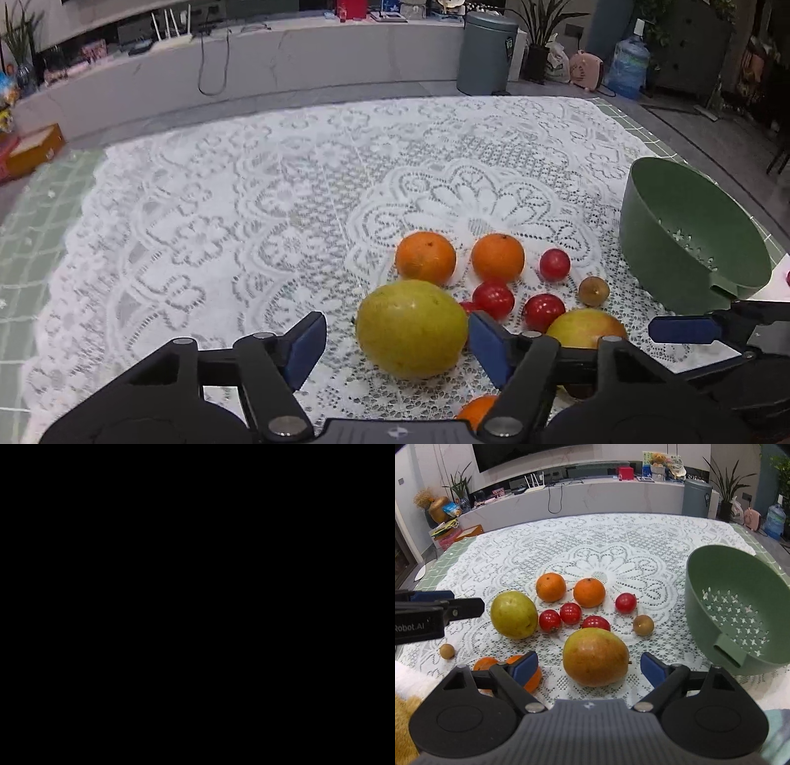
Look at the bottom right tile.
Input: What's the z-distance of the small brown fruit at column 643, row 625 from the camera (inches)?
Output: approx. 8.6 inches
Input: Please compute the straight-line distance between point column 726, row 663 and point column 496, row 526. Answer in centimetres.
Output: approx. 212.6 centimetres
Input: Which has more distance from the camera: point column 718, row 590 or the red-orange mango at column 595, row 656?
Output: point column 718, row 590
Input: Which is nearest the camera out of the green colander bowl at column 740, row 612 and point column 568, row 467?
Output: the green colander bowl at column 740, row 612
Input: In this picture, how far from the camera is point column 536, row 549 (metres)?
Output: approx. 0.412 metres
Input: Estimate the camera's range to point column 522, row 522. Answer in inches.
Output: approx. 64.9 inches
